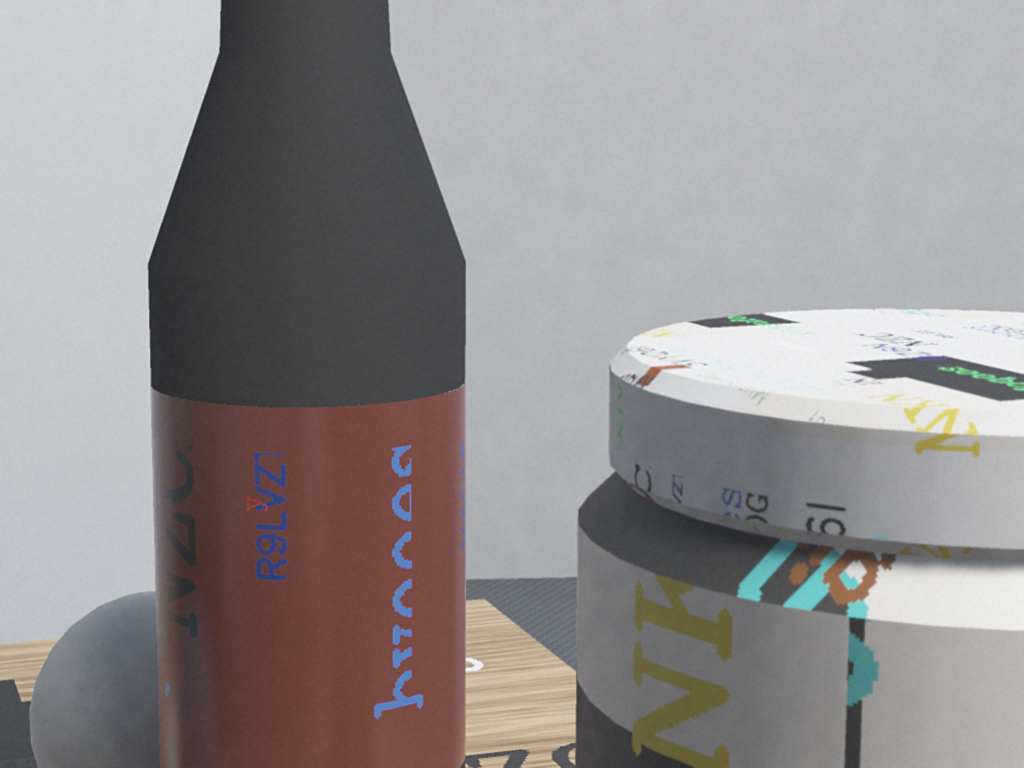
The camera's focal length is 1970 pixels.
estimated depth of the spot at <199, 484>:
35.6 centimetres
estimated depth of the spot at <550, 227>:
300.4 centimetres
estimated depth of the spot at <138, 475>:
77.1 centimetres
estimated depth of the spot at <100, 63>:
74.1 centimetres
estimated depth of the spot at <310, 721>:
35.7 centimetres
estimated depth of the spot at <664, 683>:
20.6 centimetres
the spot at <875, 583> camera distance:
19.2 centimetres
